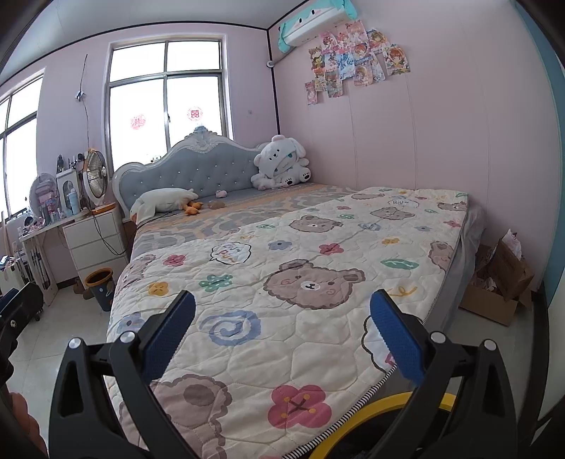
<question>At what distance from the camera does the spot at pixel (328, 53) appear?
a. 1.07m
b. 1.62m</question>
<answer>b</answer>
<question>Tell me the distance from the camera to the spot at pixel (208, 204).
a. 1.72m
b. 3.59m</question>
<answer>a</answer>
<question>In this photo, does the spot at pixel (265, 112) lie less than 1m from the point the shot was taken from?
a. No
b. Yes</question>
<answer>a</answer>
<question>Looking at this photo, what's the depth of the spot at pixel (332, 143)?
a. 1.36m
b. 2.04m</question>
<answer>b</answer>
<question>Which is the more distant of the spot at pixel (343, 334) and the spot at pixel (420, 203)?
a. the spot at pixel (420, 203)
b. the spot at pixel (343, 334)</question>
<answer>a</answer>
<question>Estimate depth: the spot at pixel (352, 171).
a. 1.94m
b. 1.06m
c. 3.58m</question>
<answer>a</answer>
